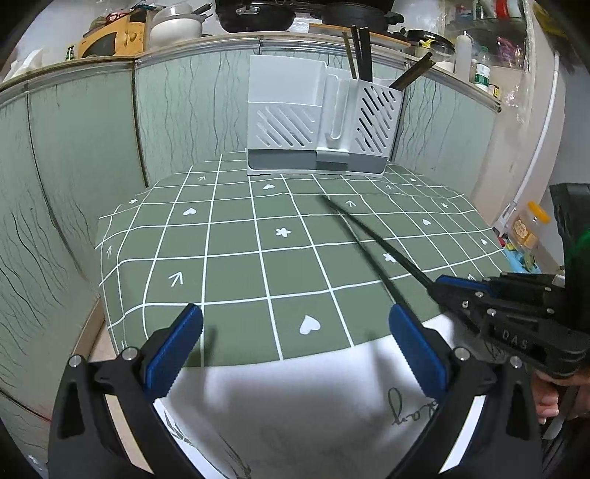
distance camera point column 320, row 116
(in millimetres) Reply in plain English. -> 291 mm.
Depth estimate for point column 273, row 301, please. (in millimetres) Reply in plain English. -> 160 mm from the camera.
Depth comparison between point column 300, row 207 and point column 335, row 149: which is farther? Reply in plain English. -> Point column 335, row 149 is further.
